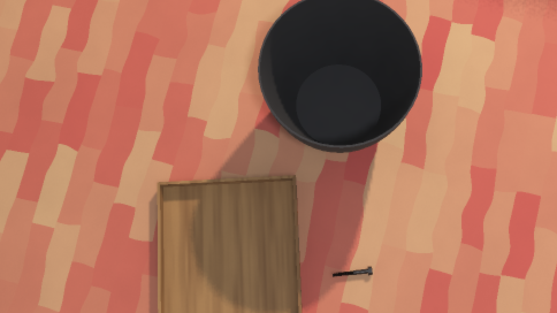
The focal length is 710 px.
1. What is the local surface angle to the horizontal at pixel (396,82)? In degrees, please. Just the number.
74
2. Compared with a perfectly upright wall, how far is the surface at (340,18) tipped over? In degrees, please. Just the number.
12
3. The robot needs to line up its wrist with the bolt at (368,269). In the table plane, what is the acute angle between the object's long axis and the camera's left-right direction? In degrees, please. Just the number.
6
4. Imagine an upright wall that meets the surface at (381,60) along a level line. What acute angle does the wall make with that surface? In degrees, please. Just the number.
17
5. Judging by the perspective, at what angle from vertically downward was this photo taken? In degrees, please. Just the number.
13
